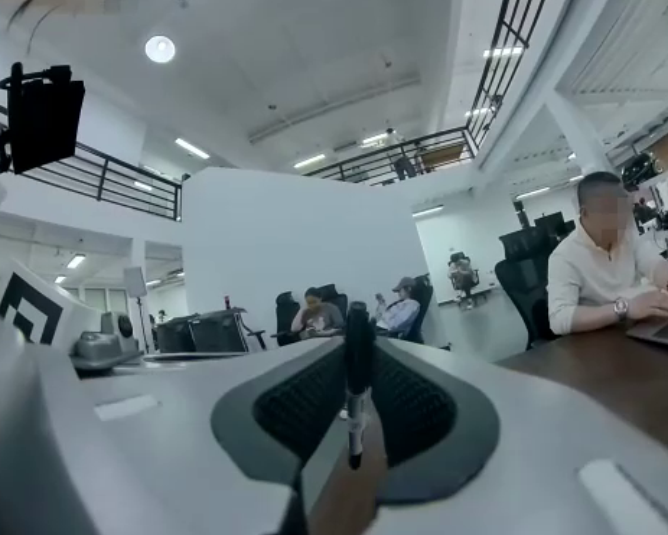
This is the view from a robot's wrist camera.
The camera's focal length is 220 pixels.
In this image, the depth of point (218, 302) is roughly 3.2 m.
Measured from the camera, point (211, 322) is 2.7 m away.
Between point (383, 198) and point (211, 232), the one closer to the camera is point (383, 198).
